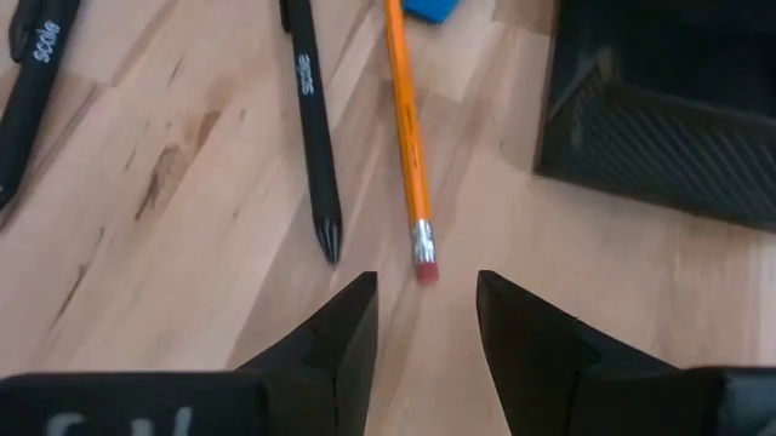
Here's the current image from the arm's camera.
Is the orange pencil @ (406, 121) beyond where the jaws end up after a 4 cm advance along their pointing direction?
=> Yes
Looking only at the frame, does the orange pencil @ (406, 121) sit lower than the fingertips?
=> No
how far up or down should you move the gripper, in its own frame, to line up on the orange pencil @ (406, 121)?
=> Up by 3.8 cm
